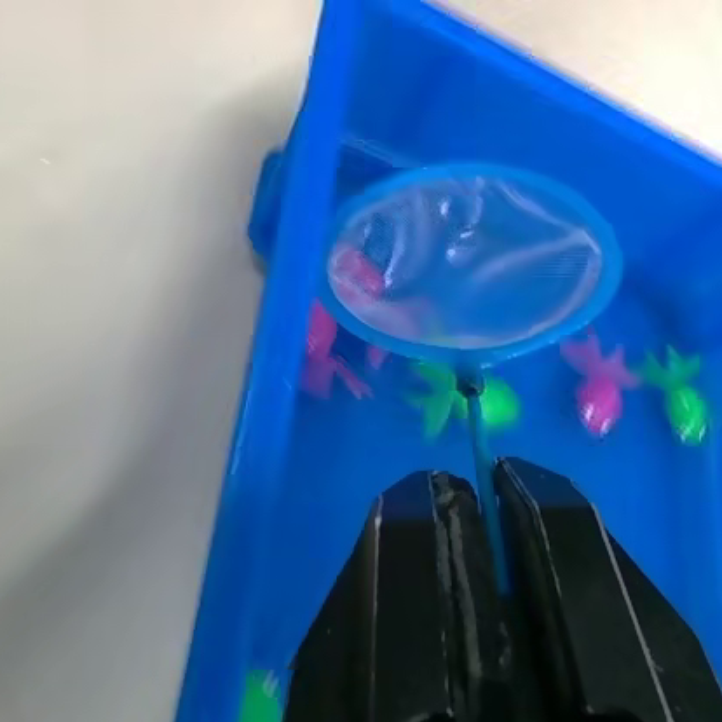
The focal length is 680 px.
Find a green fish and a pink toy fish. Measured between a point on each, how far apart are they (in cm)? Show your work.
Green fish: pixel (689, 417), depth ≈ 25.0 cm
Pink toy fish: pixel (604, 374), depth ≈ 24.6 cm
Offset in the image plane ≈ 3.6 cm
Depth offset = 25.0 - 24.6 = 0.4 cm
Straight-line distance = sqrt(offset in the image plane^2 + depth offset^2) = sqrt(3.6^2 + 0.4^2) = 3.6 cm
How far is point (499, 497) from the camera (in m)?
0.09
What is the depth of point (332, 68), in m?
0.17
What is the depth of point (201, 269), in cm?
20.4
